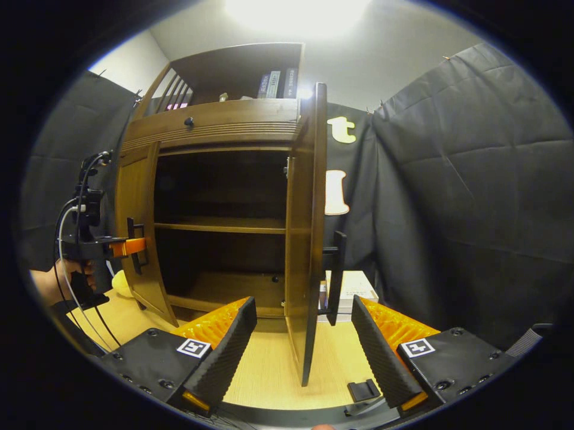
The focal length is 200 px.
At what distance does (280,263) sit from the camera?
32.20 inches

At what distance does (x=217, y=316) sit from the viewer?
109mm

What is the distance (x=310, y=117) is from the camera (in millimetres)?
176

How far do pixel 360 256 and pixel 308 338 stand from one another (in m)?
1.110

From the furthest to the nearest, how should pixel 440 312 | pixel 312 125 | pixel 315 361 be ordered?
pixel 440 312
pixel 315 361
pixel 312 125

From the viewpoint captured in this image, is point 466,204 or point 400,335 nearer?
point 400,335

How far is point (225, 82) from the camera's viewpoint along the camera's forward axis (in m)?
0.707

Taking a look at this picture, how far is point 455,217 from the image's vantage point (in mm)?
497

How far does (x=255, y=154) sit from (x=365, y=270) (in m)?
1.075

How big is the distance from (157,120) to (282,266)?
0.796 metres

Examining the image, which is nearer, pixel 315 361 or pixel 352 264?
pixel 315 361

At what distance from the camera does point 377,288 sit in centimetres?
99.3

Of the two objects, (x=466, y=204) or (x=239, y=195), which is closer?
(x=466, y=204)

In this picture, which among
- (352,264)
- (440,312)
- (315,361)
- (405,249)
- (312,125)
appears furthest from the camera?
(352,264)

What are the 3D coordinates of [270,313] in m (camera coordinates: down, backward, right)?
(0.332, -0.503, -0.055)

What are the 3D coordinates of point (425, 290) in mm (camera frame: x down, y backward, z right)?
(383, -631, 607)

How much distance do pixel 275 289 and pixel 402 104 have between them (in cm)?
126.2

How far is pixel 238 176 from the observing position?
724 mm

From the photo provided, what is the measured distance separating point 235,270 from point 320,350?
53.6cm

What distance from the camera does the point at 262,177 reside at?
2.394 ft

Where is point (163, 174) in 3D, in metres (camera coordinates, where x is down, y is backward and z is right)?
(-0.193, -0.676, -0.524)

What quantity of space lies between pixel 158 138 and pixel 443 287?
115.4cm

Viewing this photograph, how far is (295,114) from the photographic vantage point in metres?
0.430
